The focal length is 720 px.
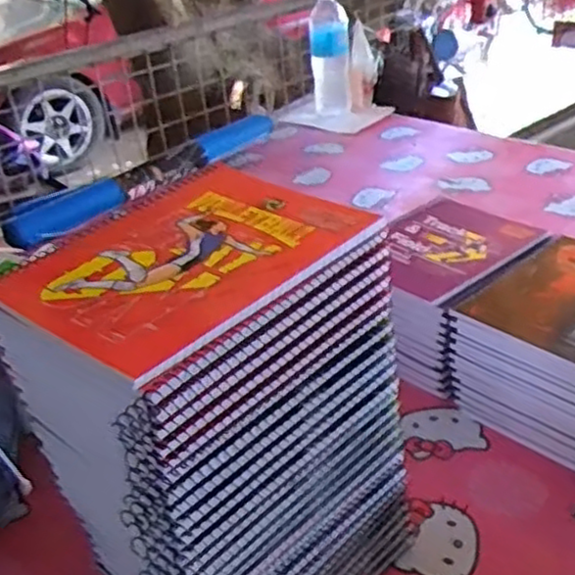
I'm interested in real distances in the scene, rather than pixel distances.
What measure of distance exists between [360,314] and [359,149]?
101.7cm

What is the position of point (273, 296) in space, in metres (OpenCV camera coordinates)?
(-0.007, 0.005, 0.389)

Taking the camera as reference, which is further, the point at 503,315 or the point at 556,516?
the point at 503,315

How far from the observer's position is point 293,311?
402 mm

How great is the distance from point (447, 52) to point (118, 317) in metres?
1.608

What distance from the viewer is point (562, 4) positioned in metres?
1.990

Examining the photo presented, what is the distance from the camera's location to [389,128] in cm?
150.4

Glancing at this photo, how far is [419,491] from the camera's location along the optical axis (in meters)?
0.649

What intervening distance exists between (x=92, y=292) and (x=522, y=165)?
1.043m

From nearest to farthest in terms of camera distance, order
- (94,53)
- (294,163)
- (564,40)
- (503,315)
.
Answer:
(503,315) → (94,53) → (294,163) → (564,40)

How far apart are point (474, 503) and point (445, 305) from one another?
0.186 m

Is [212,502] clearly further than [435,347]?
No

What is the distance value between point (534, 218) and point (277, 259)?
0.775 metres

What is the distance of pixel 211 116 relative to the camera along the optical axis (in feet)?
4.832

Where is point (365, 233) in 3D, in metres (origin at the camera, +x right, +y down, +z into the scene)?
(0.047, -0.032, 0.438)

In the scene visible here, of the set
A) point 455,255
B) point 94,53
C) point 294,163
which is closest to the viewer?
point 455,255

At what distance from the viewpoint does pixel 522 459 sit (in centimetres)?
67.4

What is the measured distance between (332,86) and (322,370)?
118.7 cm

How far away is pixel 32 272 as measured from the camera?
42.9 centimetres

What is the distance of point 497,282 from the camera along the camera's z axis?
73.1 cm

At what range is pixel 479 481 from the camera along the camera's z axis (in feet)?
2.154

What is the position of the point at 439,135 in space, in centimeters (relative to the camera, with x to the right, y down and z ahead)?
(30.2, -30.2, 144.7)

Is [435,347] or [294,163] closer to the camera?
[435,347]
